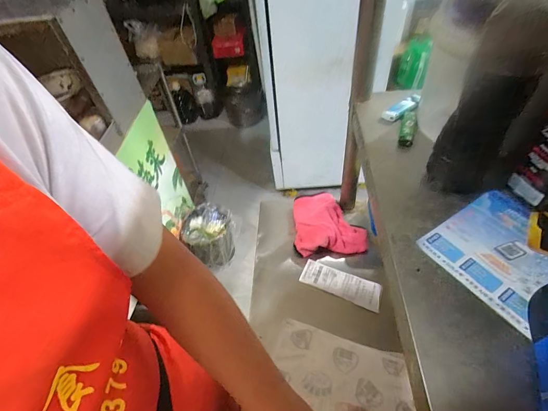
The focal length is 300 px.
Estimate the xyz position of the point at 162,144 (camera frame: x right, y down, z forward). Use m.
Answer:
(-0.455, -0.251, 1.225)

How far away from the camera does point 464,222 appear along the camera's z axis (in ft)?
1.11

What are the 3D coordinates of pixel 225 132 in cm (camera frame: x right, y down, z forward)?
(-33.1, -49.5, 204.0)

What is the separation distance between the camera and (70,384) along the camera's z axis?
0.23m

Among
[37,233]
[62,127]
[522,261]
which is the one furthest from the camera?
[522,261]

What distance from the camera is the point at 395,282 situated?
31.0cm

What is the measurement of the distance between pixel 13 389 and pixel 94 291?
0.228 ft

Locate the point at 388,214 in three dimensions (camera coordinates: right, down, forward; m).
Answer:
(0.140, 0.011, 0.369)

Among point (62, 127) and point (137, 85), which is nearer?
point (62, 127)

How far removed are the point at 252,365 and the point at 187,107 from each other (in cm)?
202.7

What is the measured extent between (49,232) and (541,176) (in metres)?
0.46

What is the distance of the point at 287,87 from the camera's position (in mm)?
1474

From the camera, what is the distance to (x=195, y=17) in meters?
1.72

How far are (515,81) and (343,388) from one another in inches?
17.85

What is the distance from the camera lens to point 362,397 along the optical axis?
0.45 metres

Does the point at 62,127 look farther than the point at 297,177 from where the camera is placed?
No

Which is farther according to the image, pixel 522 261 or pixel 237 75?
pixel 237 75

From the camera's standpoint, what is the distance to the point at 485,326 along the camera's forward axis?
26.6cm

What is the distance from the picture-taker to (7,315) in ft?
0.56

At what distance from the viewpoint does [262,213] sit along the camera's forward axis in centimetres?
76.3

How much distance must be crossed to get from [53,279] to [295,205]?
1.897 ft

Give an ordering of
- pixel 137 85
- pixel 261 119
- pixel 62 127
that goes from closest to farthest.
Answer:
pixel 62 127
pixel 137 85
pixel 261 119

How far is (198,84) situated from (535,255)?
205.2 centimetres
